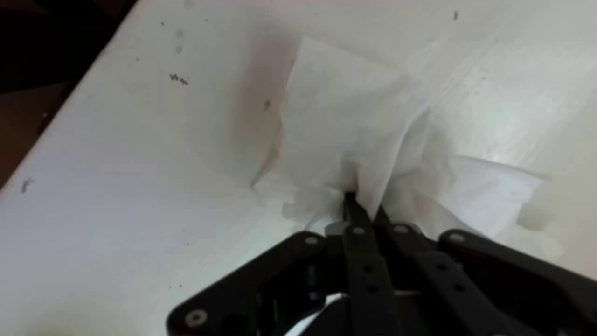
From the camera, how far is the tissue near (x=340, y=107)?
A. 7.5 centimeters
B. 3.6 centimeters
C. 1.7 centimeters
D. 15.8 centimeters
D.
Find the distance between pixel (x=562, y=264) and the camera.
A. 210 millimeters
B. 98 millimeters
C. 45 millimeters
A.
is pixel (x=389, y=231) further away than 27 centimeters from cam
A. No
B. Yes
A.
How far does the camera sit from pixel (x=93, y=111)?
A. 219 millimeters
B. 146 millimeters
B.
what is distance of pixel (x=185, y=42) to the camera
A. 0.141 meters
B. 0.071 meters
A.
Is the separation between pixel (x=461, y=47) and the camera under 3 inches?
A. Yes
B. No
B.
